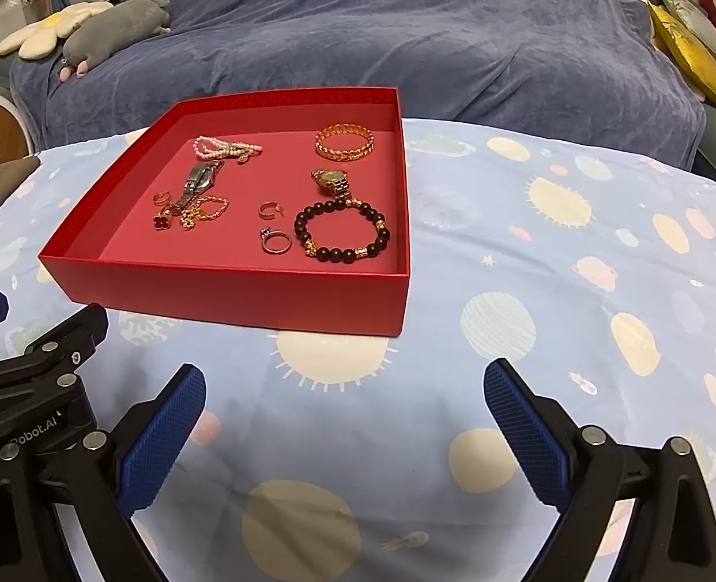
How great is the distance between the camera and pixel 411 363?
183 millimetres

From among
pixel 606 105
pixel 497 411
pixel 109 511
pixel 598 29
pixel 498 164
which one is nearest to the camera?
pixel 109 511

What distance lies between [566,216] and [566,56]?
2.361 ft

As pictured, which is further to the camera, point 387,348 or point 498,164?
point 498,164

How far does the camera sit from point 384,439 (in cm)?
15.7

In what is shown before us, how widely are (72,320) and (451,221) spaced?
24.1 centimetres

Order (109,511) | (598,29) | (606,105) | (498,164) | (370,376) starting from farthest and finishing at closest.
(598,29) > (606,105) > (498,164) > (370,376) > (109,511)

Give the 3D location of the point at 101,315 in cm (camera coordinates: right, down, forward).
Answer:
(-11.7, 1.4, 13.3)

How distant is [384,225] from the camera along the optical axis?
0.776ft

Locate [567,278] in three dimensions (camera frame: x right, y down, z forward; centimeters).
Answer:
(14.5, -0.6, 21.6)

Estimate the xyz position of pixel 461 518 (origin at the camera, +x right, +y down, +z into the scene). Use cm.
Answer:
(4.7, 10.2, 13.1)

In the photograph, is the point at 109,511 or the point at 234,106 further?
the point at 234,106

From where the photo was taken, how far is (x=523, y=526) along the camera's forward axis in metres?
0.124

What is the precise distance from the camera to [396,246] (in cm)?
22.9

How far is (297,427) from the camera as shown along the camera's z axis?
0.528 feet

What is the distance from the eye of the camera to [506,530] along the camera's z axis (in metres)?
0.124

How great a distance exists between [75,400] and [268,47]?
0.842m

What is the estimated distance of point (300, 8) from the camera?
2.708ft

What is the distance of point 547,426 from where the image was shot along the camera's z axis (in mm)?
77

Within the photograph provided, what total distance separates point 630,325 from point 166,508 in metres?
0.292

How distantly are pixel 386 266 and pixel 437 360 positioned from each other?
6.8 cm

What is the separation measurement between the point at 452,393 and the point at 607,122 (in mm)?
876

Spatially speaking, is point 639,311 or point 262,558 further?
point 639,311
